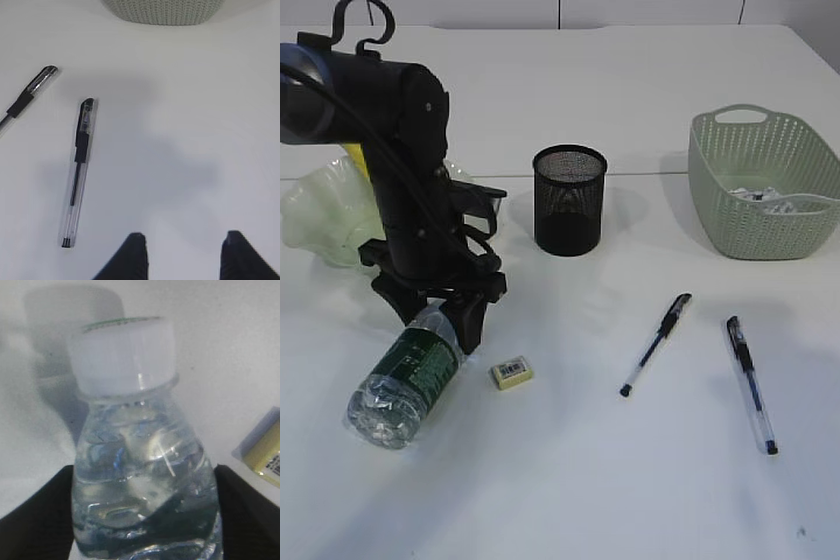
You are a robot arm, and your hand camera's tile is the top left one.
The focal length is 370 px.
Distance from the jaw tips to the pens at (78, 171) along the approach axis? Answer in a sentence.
The gripper's remaining advance to be level with the pens at (78, 171) is 23.2 centimetres.

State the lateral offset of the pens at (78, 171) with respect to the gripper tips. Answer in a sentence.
The side-to-side move that centers the gripper on the pens at (78, 171) is 9.9 centimetres to the left.

